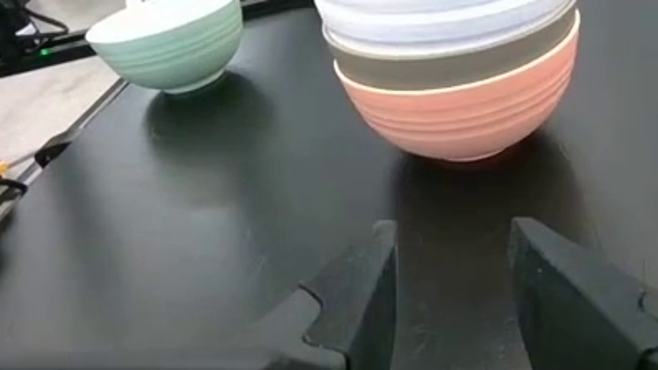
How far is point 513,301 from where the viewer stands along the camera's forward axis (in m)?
0.243

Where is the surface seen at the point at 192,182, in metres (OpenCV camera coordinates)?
(-0.100, -0.003, 0.420)

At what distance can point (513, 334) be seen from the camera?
23.0cm

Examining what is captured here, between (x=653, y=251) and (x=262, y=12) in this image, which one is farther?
(x=262, y=12)

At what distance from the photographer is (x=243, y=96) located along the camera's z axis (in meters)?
0.521

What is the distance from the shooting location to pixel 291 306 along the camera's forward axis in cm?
7.1

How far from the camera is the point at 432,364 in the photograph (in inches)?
9.17

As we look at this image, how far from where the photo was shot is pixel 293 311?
70mm

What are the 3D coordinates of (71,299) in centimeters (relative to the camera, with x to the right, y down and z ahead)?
(-15.3, 6.8, 35.1)

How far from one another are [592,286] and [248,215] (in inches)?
12.00

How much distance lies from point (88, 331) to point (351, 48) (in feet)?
0.704

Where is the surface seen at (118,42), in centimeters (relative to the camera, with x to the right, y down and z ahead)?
(-18.4, -12.7, 49.4)

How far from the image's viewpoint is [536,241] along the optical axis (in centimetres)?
8.9

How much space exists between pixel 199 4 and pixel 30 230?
0.286 meters

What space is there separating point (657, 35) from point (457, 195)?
0.749ft

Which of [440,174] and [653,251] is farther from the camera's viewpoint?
[440,174]

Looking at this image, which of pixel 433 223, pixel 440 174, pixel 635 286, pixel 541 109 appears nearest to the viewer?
pixel 635 286

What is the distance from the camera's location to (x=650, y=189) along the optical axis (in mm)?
267

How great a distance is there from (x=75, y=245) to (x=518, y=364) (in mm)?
312

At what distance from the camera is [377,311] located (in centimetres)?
7.7

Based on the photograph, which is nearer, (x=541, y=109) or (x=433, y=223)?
(x=541, y=109)

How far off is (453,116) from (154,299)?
0.652 feet

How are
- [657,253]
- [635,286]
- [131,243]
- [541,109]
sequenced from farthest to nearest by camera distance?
[131,243], [541,109], [657,253], [635,286]
